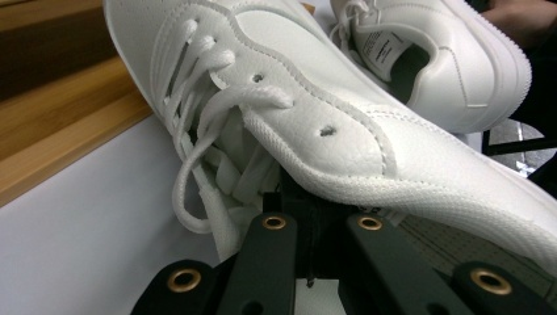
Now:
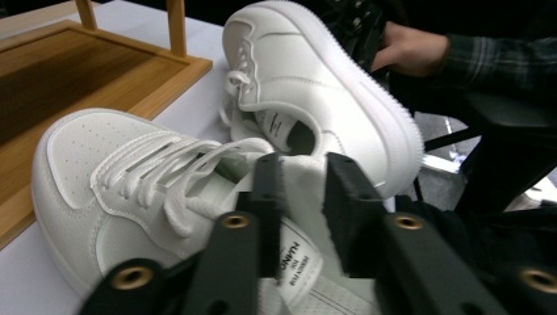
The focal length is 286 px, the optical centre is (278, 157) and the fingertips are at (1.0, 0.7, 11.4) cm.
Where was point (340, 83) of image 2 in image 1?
[456, 16]
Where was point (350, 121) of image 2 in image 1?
[465, 44]
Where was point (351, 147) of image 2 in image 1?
[464, 64]
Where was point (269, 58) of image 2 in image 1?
out of view
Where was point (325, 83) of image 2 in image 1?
[443, 12]
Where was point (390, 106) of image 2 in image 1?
[504, 40]
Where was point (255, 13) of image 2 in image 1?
out of view
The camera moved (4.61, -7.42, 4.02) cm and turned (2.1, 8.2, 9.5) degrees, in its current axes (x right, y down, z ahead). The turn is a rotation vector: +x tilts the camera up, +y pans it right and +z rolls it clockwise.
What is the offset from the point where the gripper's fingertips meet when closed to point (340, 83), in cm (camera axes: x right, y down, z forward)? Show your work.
Same point in image 1: (456, 16)
Lens distortion: small
Without the rotation = (456, 16) rotated by (-2.1, -8.2, -9.5) degrees = (379, 16)
Parallax in y = 16 - 83 = -67 px
Pixels from centre = 16 - 157 = -141 px
Depth = (focal length * move down - pixels from centre * move ahead) / parallax = (286 * (-7.42) - (-141) * 4.02) / (-67) = (-2122.12 - (-566.82)) / (-67) = -1555.3 / (-67) = 23.2 cm
Right of the camera = (x - centre x) * depth / focal length = (340 - 278) * 23.2 / 286 = 5.0 cm
Down from the camera = (y - centre y) * depth / focal length = (83 - 157) * 23.2 / 286 = -6.0 cm
Offset = (right, down, depth) - fingertips = (5.0, -6.0, 23.2) - (1.0, 0.7, 11.4) = (4.0, -6.7, 11.8) cm
Would closing now pinch that exact spot? no
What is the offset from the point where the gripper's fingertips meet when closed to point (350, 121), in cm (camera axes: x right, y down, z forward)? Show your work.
Same point in image 1: (465, 44)
Lens distortion: small
Without the rotation = (465, 44) rotated by (-2.1, -8.2, -9.5) degrees = (391, 40)
Parallax in y = 40 - 121 = -81 px
Pixels from centre = 40 - 157 = -117 px
Depth = (focal length * move down - pixels from centre * move ahead) / parallax = (286 * (-7.42) - (-117) * 4.02) / (-81) = (-2122.12 - (-470.34)) / (-81) = -1651.78 / (-81) = 20.4 cm
Right of the camera = (x - centre x) * depth / focal length = (350 - 278) * 20.4 / 286 = 5.1 cm
Down from the camera = (y - centre y) * depth / focal length = (121 - 157) * 20.4 / 286 = -2.6 cm
Offset = (right, down, depth) - fingertips = (5.1, -2.6, 20.4) - (1.0, 0.7, 11.4) = (4.1, -3.3, 9.0) cm
Would closing now pinch that exact spot? no
